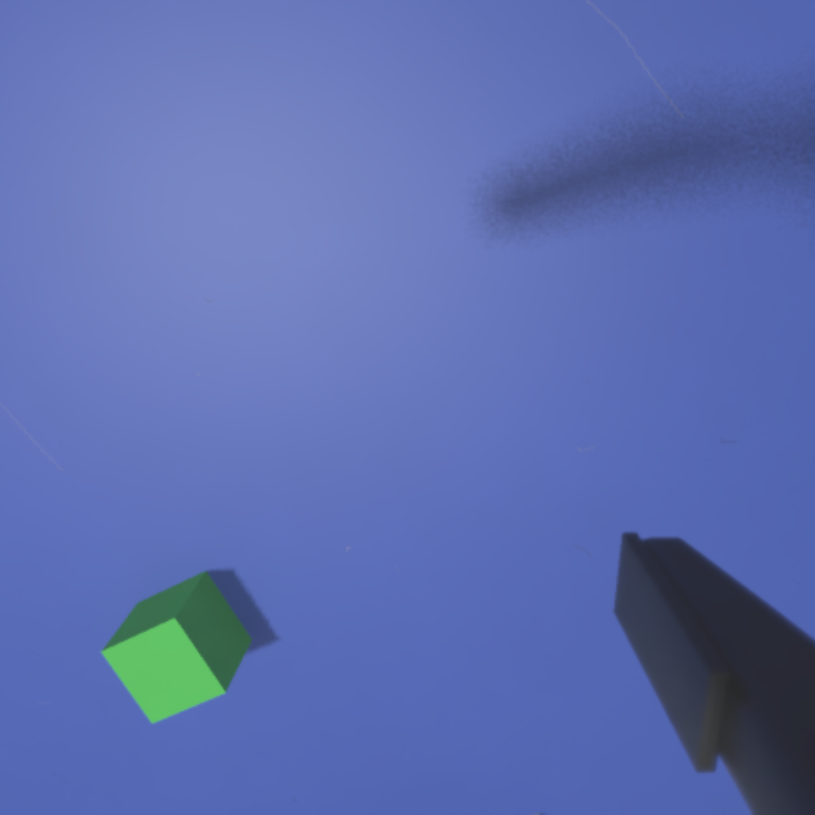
Left of the end effector or right of it, where's the block seen at (179, 647)? Tell me briefly. Answer: Pretty sure it's left.
What left/right and up/down correction puts point (511, 9) dead ahead of the jaws? Tell me briefly. Answer: Go 5.7 centimetres to the right and 8.2 centimetres up.
aligned with point (365, 185) within 2 centimetres? Answer: No.
how far ahead along the gripper direction is the block seen at (179, 647)
Tell me briefly. Answer: That'd be 16.5 centimetres.
The block seen at (179, 647): does the gripper go up or down in its camera picture to point straight at it? Tell me briefly. Answer: Go down.
How far forward, along the gripper's axis, is point (365, 185) from the tips of the jaws? Tell me briefly. Answer: Estimated 18.3 centimetres.
